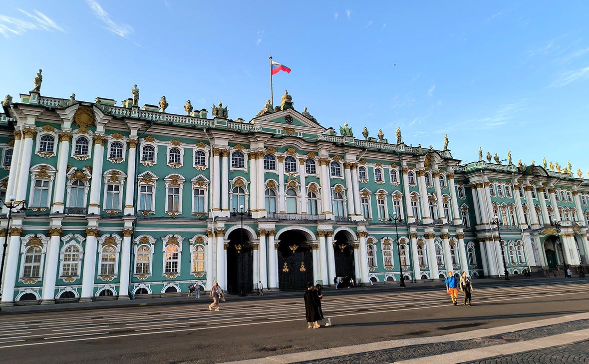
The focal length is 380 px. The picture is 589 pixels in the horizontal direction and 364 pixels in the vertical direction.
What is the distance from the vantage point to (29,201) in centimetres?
3144

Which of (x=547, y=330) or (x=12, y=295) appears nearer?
(x=547, y=330)

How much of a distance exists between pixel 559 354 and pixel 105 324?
16.6 metres

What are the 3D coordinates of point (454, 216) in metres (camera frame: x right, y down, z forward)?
(22.37, 4.80, 53.28)

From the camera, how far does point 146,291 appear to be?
1323 inches

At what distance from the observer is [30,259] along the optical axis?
101 ft

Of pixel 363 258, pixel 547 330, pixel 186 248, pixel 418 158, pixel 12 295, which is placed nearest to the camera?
pixel 547 330

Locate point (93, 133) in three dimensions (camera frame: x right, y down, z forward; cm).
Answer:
(-1818, -442, 3450)

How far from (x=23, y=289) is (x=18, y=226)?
4.88 meters

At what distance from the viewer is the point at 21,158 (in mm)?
31641

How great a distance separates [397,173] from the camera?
50031mm

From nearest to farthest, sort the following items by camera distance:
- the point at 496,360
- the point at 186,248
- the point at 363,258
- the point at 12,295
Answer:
1. the point at 496,360
2. the point at 12,295
3. the point at 186,248
4. the point at 363,258

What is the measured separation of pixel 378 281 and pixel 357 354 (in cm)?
3687

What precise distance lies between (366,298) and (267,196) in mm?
16862

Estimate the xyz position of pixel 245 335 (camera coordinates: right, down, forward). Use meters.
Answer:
(-1.60, 5.05, 12.55)

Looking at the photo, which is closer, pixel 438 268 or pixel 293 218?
pixel 293 218

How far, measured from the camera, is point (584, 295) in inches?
935

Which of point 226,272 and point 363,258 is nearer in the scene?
point 226,272

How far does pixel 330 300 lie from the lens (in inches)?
1060

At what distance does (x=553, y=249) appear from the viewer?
62.3 meters

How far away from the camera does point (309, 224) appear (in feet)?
134

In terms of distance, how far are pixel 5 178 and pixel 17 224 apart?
5.38 metres

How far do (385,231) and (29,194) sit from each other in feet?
120
